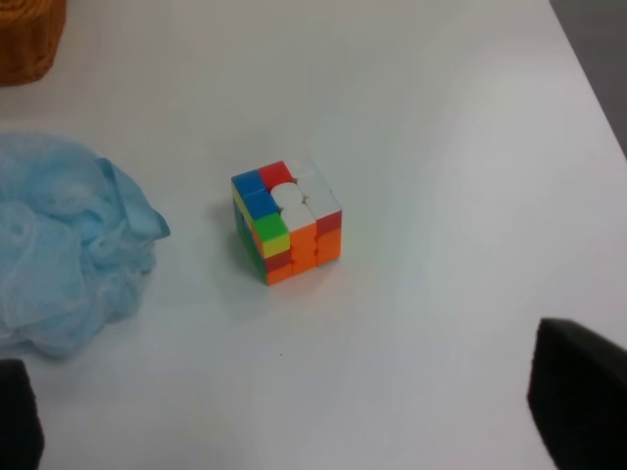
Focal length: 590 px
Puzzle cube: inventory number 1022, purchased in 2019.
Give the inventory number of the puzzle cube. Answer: The puzzle cube's inventory number is 1022.
Estimate how far from the lens the puzzle cube at x=286, y=221 is. Answer: 28.7cm
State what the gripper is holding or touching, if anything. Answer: Nothing
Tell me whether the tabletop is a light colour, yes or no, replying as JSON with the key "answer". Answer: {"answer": "yes"}
depth of the surface at x=143, y=274 Answer: 31.5cm
Estimate the real-world distance between the puzzle cube at x=286, y=221 and the surface at x=401, y=414. Answer: 10.9cm
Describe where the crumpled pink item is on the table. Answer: The crumpled item is light blue, not pink, and it lies at the left side of the table.
